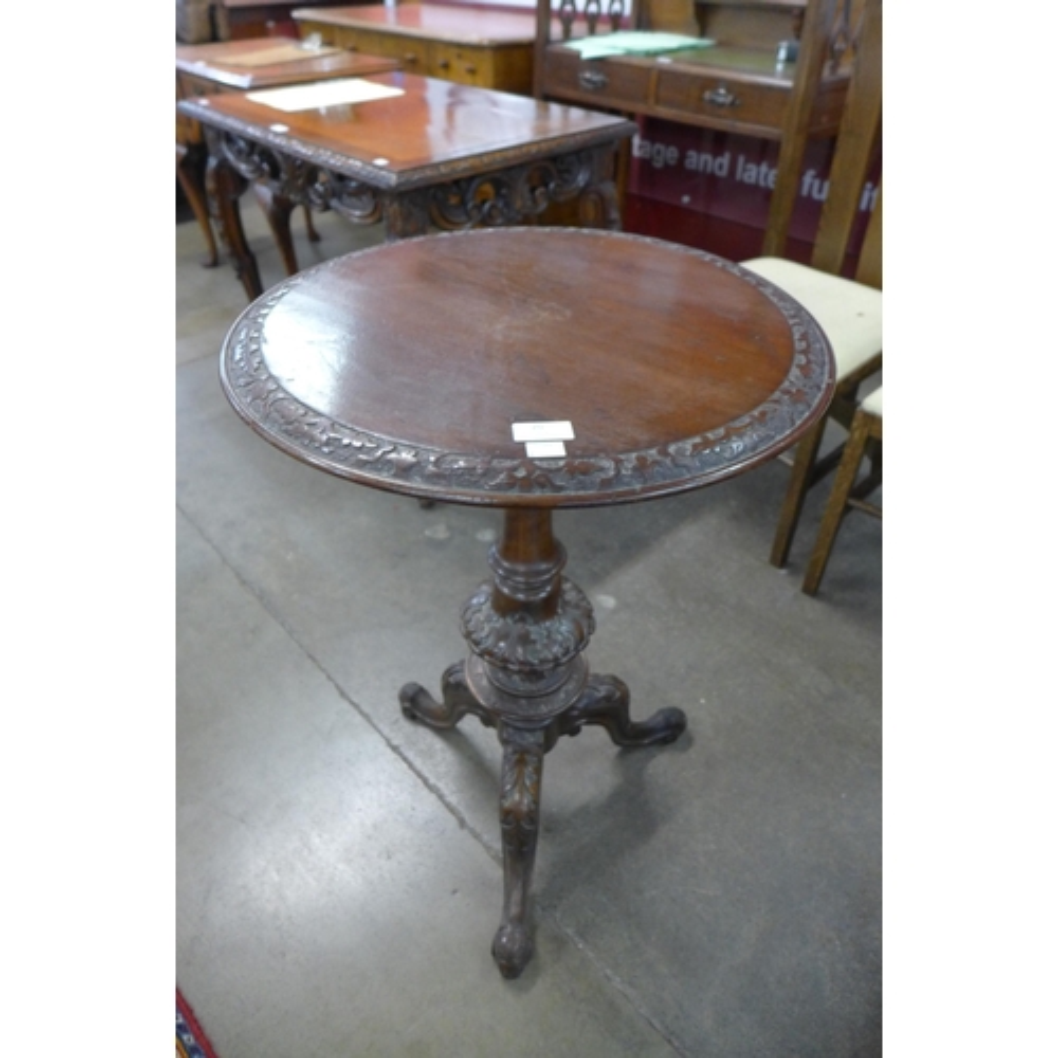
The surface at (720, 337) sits 126.4 centimetres from the camera.
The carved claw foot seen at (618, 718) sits 155.9 centimetres from the camera.
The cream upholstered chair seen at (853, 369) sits 170.9 centimetres from the camera.
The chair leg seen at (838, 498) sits 174.1 centimetres from the camera.
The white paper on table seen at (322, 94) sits 224.8 centimetres from the camera.
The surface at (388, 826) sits 152.4 centimetres from the camera.
